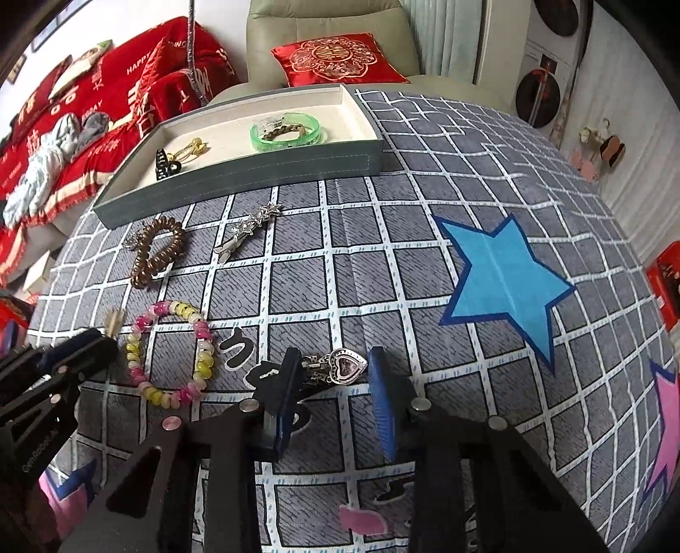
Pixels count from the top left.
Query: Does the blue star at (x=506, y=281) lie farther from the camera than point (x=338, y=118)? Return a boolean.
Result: false
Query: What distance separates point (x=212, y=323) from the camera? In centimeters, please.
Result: It's roughly 14.1cm from the lens.
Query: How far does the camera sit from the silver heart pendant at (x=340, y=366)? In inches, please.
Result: Looks like 5.0in.
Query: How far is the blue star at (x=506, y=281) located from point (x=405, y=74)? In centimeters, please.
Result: Roughly 120.6cm in a straight line.
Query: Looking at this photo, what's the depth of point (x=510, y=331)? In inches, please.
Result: Point (x=510, y=331) sits about 5.2in away.
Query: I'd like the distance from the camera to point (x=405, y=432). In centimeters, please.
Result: It's roughly 6.5cm from the lens.
